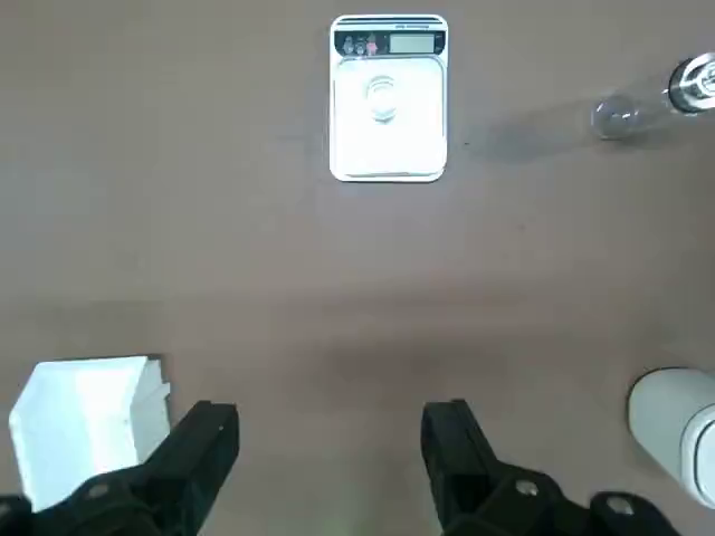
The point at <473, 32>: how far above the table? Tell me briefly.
Measured up from the table, the point at <473, 32> is at 0.0 cm.
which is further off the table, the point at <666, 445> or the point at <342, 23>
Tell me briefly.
The one that's higher is the point at <666, 445>.
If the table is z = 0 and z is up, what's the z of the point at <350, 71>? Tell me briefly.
Relative to the table, the height of the point at <350, 71> is 1.9 cm.
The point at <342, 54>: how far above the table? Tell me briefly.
The point at <342, 54> is 1.7 cm above the table.
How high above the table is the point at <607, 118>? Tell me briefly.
The point at <607, 118> is 1.9 cm above the table.
